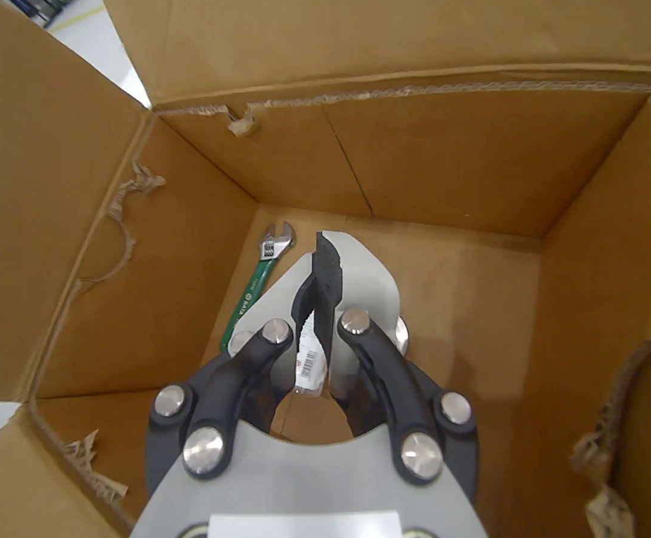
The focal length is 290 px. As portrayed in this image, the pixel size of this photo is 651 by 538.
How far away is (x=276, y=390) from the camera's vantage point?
0.291 ft

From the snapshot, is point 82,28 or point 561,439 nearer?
point 561,439

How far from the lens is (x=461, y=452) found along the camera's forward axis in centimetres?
6.4

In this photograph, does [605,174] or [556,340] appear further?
[556,340]

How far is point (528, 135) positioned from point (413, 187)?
0.271ft

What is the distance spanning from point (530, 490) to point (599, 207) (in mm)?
162

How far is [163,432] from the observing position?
6.5cm

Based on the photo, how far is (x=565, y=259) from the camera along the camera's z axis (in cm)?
17.4

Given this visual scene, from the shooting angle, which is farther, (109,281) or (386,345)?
(109,281)

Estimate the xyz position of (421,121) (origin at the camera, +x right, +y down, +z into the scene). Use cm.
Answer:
(4.9, -7.7, 14.6)

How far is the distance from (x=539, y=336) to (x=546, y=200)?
93 millimetres

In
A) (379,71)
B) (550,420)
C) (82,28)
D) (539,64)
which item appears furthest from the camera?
(82,28)

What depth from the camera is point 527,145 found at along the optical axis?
140mm

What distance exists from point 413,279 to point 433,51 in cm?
17.5

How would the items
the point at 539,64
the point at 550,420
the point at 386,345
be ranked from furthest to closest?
the point at 550,420 → the point at 539,64 → the point at 386,345

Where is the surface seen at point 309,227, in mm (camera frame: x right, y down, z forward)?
(-20, -44, 308)

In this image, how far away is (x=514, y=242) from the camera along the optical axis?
23.1cm

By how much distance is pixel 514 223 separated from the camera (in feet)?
0.71

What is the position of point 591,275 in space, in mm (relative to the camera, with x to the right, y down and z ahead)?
(134, 4, 140)

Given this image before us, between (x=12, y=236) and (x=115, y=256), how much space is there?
2.32 inches

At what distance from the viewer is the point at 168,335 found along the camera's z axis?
0.26 m

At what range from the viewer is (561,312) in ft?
0.56
